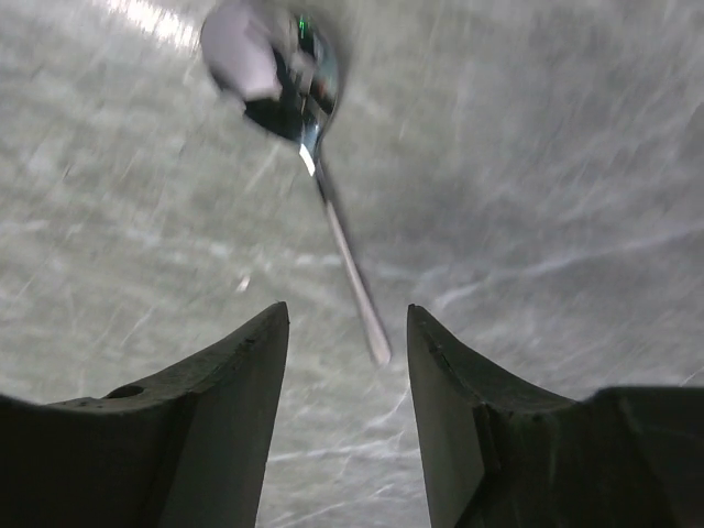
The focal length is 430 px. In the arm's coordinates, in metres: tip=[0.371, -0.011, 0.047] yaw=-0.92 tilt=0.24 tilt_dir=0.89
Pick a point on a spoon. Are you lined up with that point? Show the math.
Spoon: pixel (270, 57)
Where the gripper would land: (353, 255)
Gap right in the picture ≈ -0.022 m
Gap up in the picture ≈ 0.077 m
Picture right, in the arm's axes = (cos(yaw), sin(yaw)) = (cos(-0.92), sin(-0.92)) = (0.606, -0.796)
Picture up, in the arm's axes = (-sin(yaw), cos(yaw)) = (0.796, 0.606)
Move = gap right * picture right + gap up * picture up = -0.022 * (0.606, -0.796) + 0.077 * (0.796, 0.606) = (0.048, 0.064) m
New position = tip + move = (0.371, -0.011) + (0.048, 0.064) = (0.419, 0.053) m
Length of the move = sqrt(0.048^2 + 0.064^2) = 0.080 m
Lined up (within 0.02 m)? 0.080 >= 0.02, so no
